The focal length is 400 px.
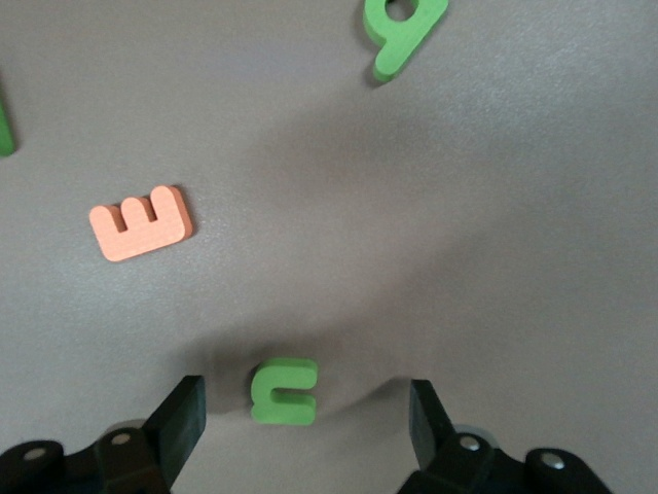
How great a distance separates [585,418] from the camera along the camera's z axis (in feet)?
0.52

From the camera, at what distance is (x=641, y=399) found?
158 mm

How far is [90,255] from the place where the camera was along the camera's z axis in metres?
0.15

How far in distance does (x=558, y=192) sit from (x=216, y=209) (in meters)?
0.13

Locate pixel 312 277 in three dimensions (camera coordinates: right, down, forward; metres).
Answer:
(-0.008, 0.010, 0.150)

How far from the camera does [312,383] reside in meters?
0.15

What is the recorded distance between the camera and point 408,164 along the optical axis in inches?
5.69

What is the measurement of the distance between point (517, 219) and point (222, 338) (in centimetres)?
12.0

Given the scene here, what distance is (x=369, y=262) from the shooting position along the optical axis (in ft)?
0.49

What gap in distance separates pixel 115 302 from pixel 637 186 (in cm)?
20.0

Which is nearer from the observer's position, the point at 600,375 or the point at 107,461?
the point at 107,461

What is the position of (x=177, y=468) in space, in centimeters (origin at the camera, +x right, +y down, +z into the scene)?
(-5.0, 7.0, 12.7)

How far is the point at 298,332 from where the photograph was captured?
6.01 inches

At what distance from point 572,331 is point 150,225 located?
0.16 meters

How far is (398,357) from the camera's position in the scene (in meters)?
0.15

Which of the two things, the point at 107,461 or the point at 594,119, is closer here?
the point at 107,461

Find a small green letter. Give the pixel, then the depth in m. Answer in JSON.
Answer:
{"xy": [263, 390], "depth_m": 0.149}

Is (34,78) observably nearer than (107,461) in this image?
No
